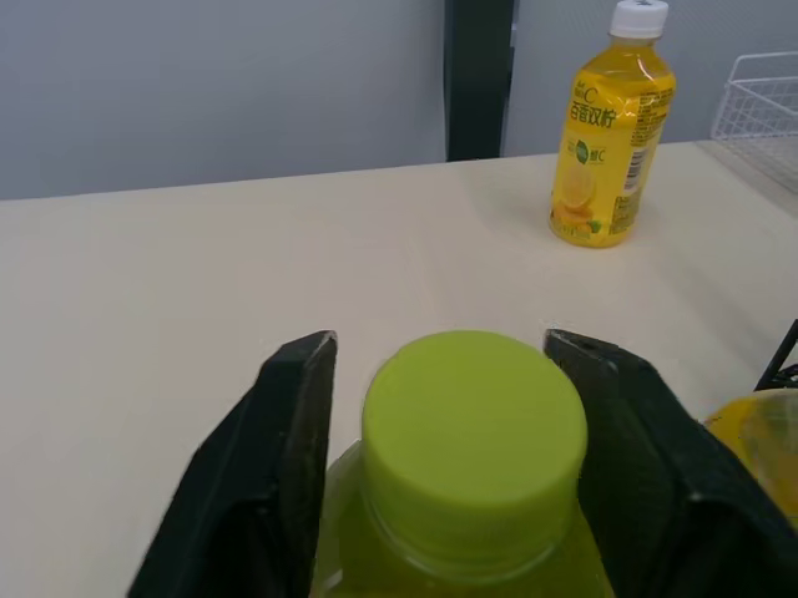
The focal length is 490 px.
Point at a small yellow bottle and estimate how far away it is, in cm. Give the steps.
Pixel: (621, 92)
Edge pixels: (567, 107), (660, 135)
Size in pixels = sqrt((660 - 567)^2 + (135 - 107)^2) = 97 px
Real size ≈ 6.4 cm
Depth = focal length * real size / size in pixels = 490 * 6.4 / 97 = 32.3 cm
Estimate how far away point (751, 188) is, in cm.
43.5
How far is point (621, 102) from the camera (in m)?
0.307
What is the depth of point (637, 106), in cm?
30.7
